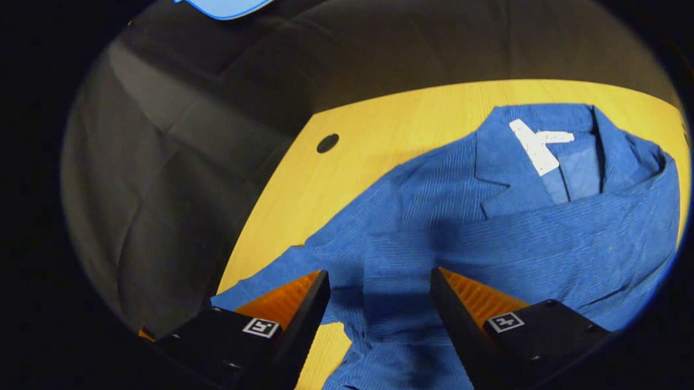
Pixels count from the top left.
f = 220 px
Which is closest to the camera between the spot at pixel <313, 80> and the spot at pixel <510, 286>?
(A) the spot at pixel <510, 286>
(B) the spot at pixel <313, 80>
(A) the spot at pixel <510, 286>

Give the depth of the spot at pixel <458, 88> relative to the camera.
(A) 16.3 cm
(B) 54.6 cm
(C) 29.8 cm
(C) 29.8 cm

Please verify whether the lens is less than 39 cm from the spot at pixel <471, 44>.
(A) No
(B) Yes
(B) Yes

Identify whichever of the spot at pixel <367, 285> and the spot at pixel <518, 276> lies farther from the camera.
(A) the spot at pixel <367, 285>
(B) the spot at pixel <518, 276>
(A) the spot at pixel <367, 285>

Depth to the spot at pixel <458, 257>, please.
(A) 5.3 cm
(B) 16.7 cm
(C) 9.4 cm
(D) 29.6 cm
(B) 16.7 cm

